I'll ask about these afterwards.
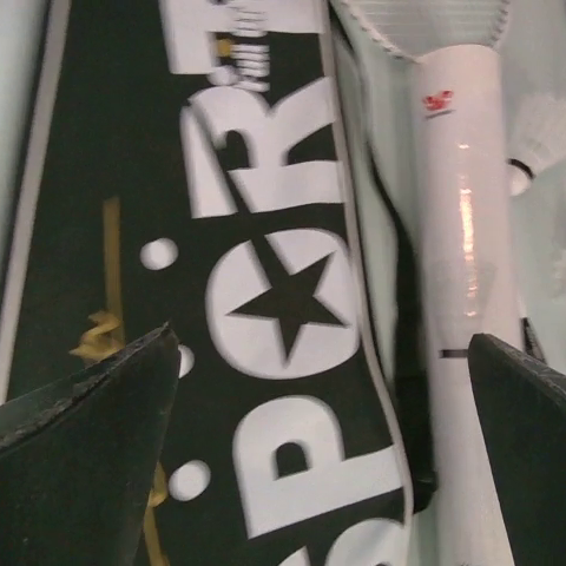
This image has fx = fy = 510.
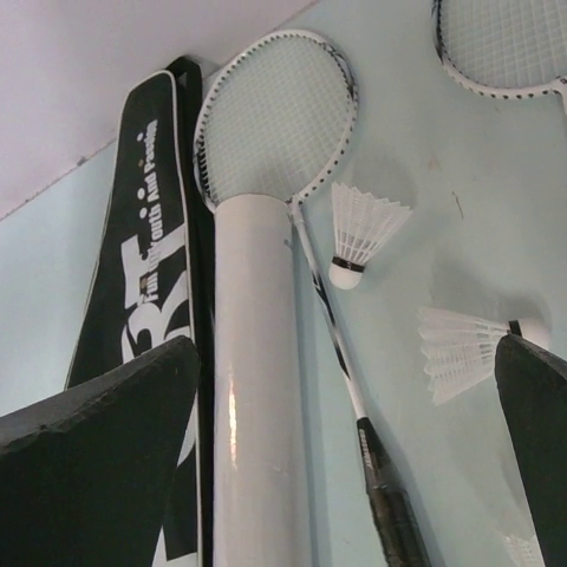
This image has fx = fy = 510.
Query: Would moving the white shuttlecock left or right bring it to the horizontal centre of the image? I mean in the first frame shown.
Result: left
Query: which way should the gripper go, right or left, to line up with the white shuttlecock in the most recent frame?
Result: right
